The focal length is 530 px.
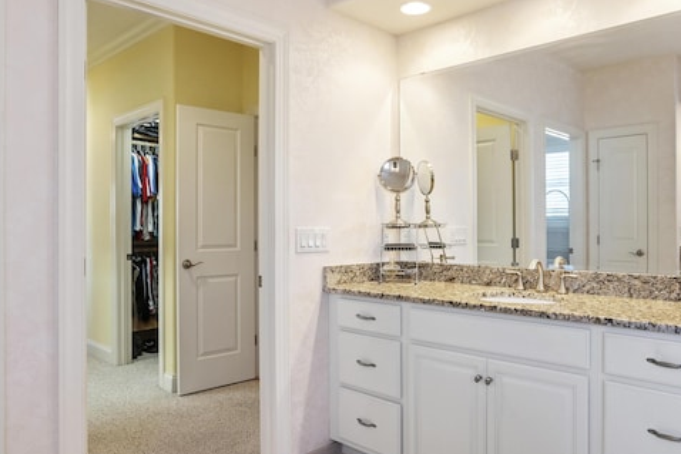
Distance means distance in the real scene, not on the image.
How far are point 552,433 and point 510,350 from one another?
311mm

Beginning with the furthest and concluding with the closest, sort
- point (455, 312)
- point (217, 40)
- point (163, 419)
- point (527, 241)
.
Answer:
point (217, 40) → point (163, 419) → point (527, 241) → point (455, 312)

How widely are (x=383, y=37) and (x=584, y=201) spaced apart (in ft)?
4.73

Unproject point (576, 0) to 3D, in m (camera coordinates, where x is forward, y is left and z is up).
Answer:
(2.25, -1.03, 0.99)

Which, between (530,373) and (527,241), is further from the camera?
(527,241)

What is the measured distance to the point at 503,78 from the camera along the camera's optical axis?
102 inches

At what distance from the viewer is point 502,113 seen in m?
2.64

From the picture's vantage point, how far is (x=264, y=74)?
2538mm

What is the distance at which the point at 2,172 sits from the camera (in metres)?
1.74

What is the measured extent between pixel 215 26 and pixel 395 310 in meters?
1.45

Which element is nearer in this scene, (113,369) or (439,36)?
(439,36)

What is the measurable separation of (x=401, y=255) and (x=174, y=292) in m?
1.78

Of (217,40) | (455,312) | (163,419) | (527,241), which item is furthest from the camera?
(217,40)

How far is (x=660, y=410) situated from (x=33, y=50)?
7.54 ft

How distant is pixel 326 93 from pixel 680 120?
1.60 metres

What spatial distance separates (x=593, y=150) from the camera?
2313mm

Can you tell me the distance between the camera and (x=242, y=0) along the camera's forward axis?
2387 mm

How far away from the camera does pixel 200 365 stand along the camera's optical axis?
3.80 m

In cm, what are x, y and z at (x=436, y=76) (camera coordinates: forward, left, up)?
(288, -53, 83)

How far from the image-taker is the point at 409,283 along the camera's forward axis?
2730 millimetres

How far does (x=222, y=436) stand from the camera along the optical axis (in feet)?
9.75

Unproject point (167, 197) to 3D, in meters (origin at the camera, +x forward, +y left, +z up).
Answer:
(3.93, 1.24, 0.21)

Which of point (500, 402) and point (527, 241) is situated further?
point (527, 241)
